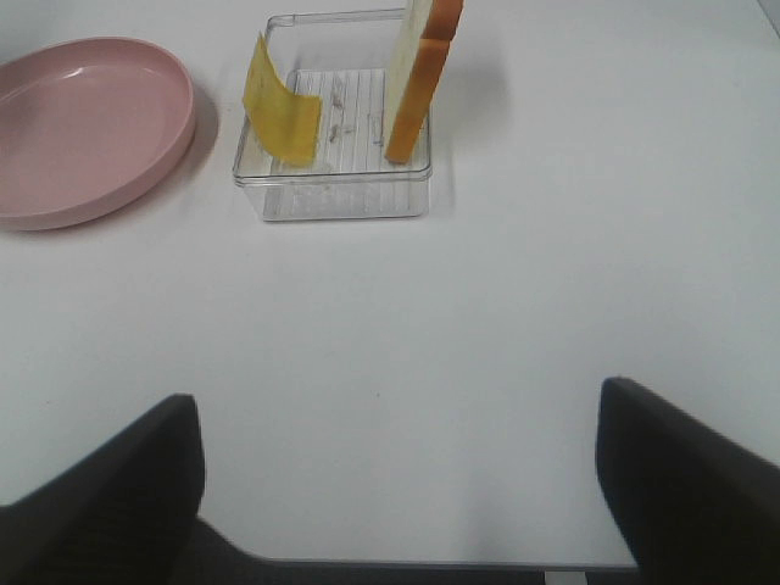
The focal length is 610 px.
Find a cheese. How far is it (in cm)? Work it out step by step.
Pixel: (283, 116)
Edges: (247, 75), (316, 149)
Apparent size = √((316 − 247)² + (149 − 75)²) = 101 px
True size ≈ 7.7 cm
Depth = focal length × true size / apparent size = 610 × 7.7 / 101 = 46.5 cm
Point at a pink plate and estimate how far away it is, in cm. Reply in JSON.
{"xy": [99, 110], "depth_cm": 52.5}
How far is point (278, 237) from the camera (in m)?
0.438
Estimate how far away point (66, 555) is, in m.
0.073
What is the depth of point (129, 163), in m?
0.485
